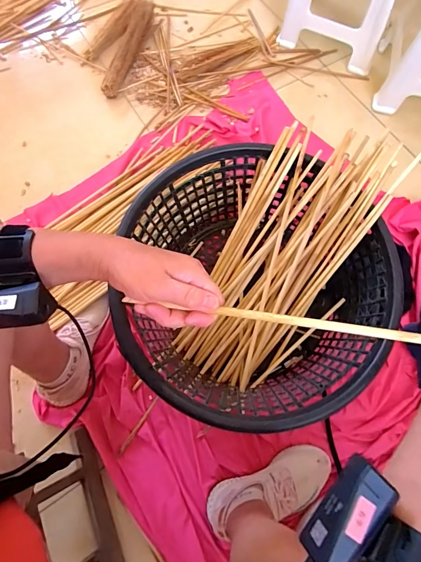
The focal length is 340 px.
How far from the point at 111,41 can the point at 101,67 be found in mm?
102

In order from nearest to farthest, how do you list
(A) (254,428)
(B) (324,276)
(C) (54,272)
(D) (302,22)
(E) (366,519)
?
(E) (366,519)
(C) (54,272)
(A) (254,428)
(B) (324,276)
(D) (302,22)

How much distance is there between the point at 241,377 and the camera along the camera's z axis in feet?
2.203

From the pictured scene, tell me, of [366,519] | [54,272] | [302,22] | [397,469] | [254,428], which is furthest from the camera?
[302,22]

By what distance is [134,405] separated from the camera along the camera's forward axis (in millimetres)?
716

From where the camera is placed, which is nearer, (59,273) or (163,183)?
(59,273)

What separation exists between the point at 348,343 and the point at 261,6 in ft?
3.674

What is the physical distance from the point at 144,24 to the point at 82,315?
2.798 feet

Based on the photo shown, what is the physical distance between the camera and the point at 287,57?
96.6 centimetres

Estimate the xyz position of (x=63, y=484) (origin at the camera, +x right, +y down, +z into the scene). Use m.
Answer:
(-0.252, 0.346, 0.661)

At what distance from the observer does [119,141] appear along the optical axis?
90.9 cm

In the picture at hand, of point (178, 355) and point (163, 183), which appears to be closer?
point (163, 183)

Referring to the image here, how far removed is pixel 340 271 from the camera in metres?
0.712

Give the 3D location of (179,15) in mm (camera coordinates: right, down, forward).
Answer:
(-101, -865, 1010)

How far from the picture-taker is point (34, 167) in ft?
3.004

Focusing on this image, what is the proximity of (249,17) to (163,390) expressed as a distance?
3.767ft

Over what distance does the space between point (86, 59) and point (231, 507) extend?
1171 millimetres

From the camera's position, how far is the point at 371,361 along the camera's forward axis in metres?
0.539

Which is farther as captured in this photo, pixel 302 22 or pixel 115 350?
pixel 302 22

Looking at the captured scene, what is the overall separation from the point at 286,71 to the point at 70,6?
2.498 ft

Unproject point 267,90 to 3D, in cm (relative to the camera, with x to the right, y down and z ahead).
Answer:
(17.0, -57.1, 93.8)

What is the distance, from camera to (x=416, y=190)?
0.856 meters

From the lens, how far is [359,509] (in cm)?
23.4
